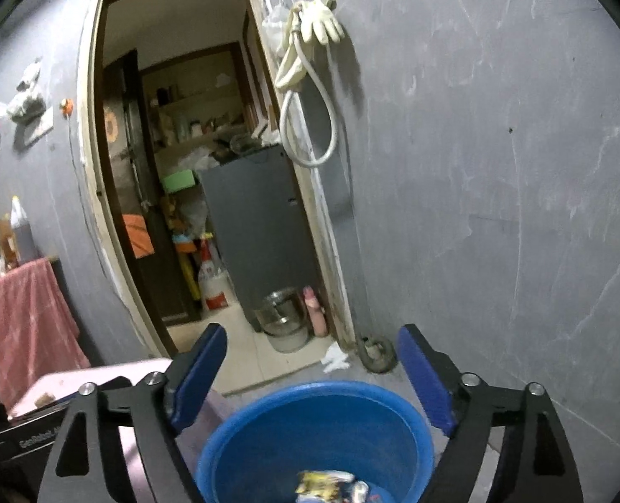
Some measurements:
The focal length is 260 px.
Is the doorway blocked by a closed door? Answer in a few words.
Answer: No, it's open
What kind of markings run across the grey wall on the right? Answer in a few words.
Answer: Thin, pale crack-like lines
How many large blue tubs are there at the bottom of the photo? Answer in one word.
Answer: One
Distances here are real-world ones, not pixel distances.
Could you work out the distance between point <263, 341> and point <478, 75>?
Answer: About 50.0 inches.
